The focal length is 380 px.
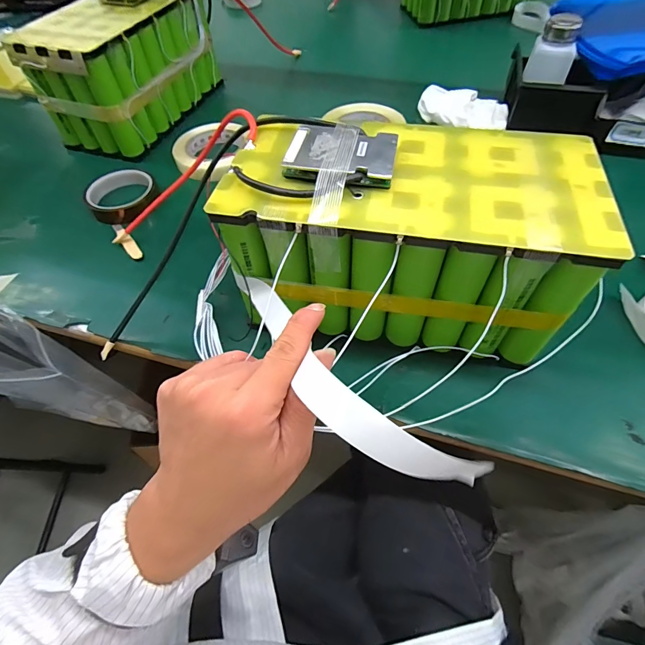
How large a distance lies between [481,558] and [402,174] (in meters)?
0.379

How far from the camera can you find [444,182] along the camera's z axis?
0.275 m

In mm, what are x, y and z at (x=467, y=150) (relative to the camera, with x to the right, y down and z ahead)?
(114, -135, 297)

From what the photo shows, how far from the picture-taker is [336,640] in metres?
0.349

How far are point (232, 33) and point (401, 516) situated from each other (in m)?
1.160

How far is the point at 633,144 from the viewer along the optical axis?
49.7 centimetres

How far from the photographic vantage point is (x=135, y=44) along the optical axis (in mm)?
507

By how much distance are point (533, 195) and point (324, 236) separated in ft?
0.485

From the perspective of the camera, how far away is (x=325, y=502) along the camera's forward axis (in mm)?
468

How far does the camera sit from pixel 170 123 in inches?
23.97

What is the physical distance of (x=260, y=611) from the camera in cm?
36.4

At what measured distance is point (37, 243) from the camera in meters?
0.471

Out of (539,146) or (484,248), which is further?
(539,146)

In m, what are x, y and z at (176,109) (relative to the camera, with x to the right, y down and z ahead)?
(-0.236, -0.345, 0.611)

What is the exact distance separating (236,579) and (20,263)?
1.422 ft

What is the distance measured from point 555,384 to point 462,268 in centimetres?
15.1

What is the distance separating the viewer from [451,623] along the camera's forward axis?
0.352 meters

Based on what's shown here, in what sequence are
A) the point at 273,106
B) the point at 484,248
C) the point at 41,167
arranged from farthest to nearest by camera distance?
the point at 273,106 > the point at 41,167 > the point at 484,248

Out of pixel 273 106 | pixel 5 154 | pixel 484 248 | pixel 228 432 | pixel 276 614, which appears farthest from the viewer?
pixel 273 106

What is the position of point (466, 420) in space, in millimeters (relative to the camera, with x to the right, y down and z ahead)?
(123, 84, 323)

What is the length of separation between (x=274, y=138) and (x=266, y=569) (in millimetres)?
418

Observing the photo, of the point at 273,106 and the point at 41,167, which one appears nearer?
the point at 41,167

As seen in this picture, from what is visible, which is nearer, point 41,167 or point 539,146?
point 539,146
